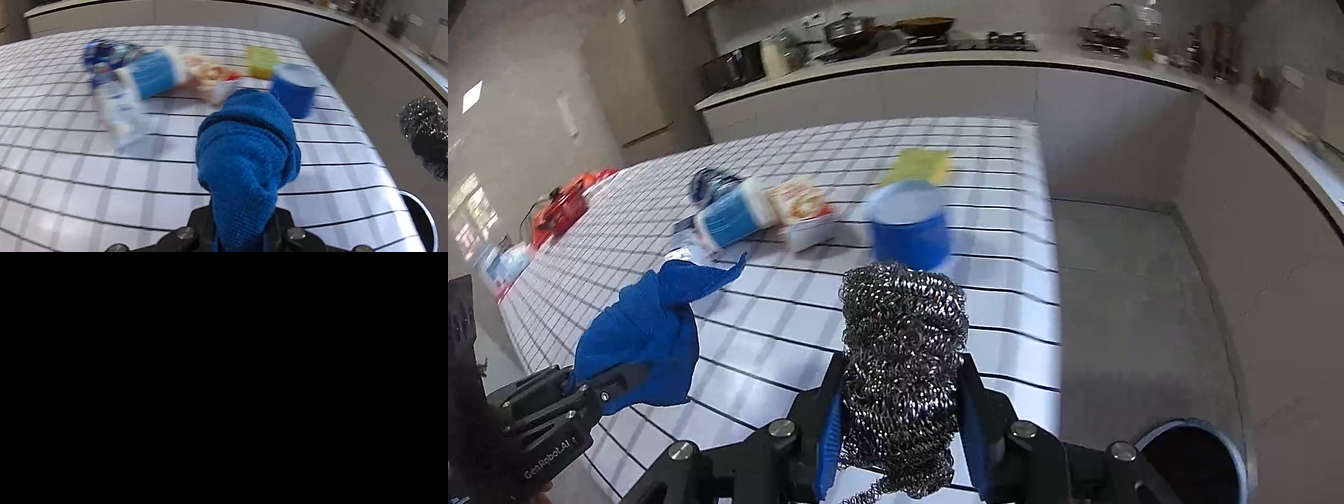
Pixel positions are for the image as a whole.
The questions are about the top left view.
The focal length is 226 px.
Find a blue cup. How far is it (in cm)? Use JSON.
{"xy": [294, 95], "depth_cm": 28.4}
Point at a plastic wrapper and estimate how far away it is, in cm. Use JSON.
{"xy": [117, 110], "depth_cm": 20.0}
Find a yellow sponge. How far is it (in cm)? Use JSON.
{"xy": [263, 62], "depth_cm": 38.2}
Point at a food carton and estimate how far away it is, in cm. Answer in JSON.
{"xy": [209, 80], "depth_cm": 29.9}
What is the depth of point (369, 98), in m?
1.51
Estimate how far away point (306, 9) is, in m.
1.49
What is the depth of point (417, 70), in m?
1.01
